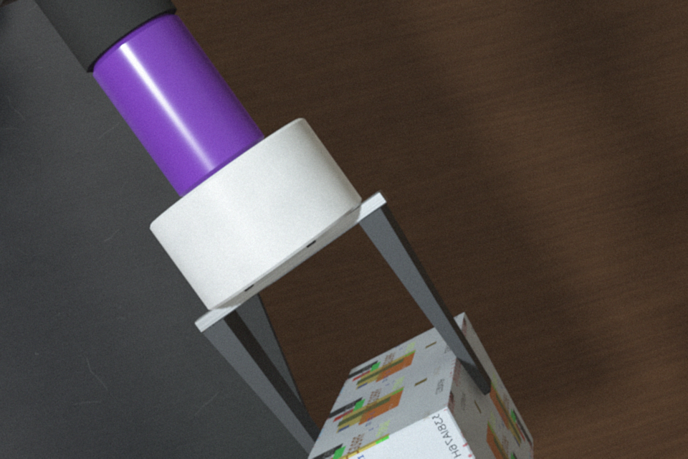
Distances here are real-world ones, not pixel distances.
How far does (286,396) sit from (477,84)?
1.356 metres

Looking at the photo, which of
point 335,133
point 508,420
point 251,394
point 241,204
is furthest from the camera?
point 335,133

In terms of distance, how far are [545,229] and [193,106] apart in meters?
1.221

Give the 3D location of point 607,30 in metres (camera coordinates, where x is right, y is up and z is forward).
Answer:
(0.398, 0.300, 1.990)

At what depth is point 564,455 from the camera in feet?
5.012

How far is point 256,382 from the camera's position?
1.939 ft

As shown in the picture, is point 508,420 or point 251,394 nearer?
point 508,420

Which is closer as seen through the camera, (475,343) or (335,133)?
(475,343)

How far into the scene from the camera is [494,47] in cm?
195.6

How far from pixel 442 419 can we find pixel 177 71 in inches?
7.46

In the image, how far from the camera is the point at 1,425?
733mm

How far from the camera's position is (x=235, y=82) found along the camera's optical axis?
188.9 centimetres

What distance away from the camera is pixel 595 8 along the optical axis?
2.020 meters

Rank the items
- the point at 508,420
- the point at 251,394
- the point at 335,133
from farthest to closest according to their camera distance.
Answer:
the point at 335,133 > the point at 251,394 > the point at 508,420

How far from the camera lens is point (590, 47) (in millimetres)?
1965

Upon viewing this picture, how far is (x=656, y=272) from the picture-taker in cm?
170.2

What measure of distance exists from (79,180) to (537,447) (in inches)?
33.07

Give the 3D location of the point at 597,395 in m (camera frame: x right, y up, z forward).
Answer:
(0.304, -0.199, 1.581)

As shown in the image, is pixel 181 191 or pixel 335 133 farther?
pixel 335 133

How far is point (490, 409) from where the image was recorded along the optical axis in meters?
0.597

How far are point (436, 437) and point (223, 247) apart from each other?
0.123m

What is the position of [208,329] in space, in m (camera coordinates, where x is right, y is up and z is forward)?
(-0.061, -0.045, 0.589)

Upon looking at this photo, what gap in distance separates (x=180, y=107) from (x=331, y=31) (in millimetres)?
1421
